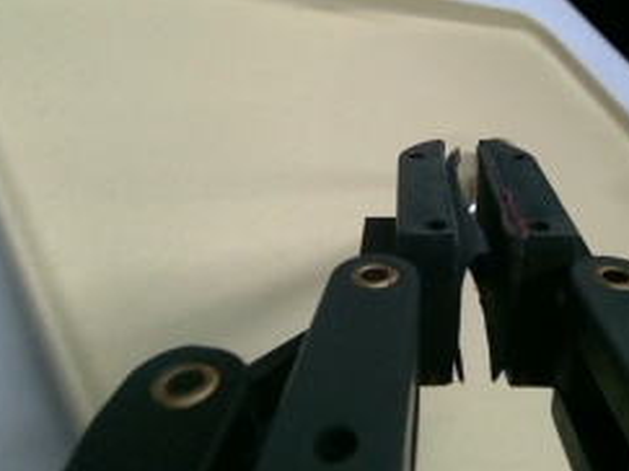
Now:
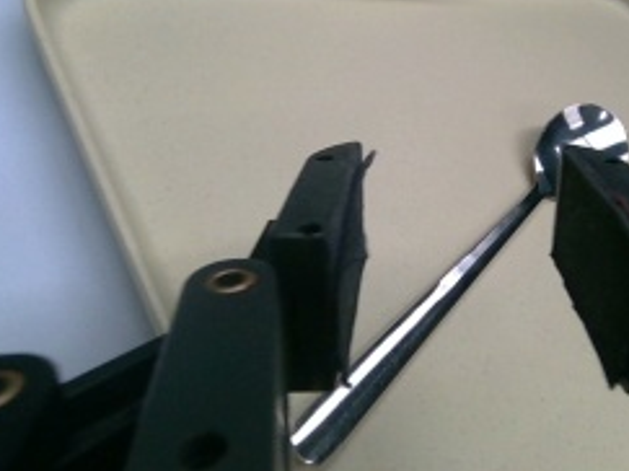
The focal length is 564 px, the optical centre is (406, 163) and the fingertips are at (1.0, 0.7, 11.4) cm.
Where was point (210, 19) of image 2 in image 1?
[123, 7]
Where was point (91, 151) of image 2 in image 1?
out of view
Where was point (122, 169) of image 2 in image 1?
[13, 160]
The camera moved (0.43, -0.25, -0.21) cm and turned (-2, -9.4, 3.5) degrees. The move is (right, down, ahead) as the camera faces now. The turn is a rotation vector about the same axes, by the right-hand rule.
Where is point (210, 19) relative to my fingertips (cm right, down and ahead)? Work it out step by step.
Same point in image 1: (123, 7)
Lens distortion: small, but the shift is too small to rely on once the turn is undone
Depth by eye ~ 20.6 cm
Right of the camera = (x - centre x) * depth / focal length = (210 - 406) * 20.6 / 564 = -7.2 cm
Down from the camera = (y - centre y) * depth / focal length = (19 - 163) * 20.6 / 564 = -5.3 cm
From the fingertips = (right, down, depth) - fingertips = (-7.2, -5.3, 20.6) - (1.0, 0.7, 11.4) = (-8.2, -6.0, 9.2) cm
Between the fingers? no
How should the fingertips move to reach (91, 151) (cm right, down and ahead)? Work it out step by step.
Same point in image 1: out of view, so can't triangulate
Depth by eye ~ 13.7 cm
Right of the camera = (x - centre x) * depth / focal length = (91 - 406) * 13.7 / 564 = -7.7 cm
Down from the camera = (y - centre y) * depth / focal length = (151 - 163) * 13.7 / 564 = -0.3 cm
From the fingertips = (right, down, depth) - fingertips = (-7.7, -0.3, 13.7) - (1.0, 0.7, 11.4) = (-8.7, -1.0, 2.3) cm
Between the fingers? no
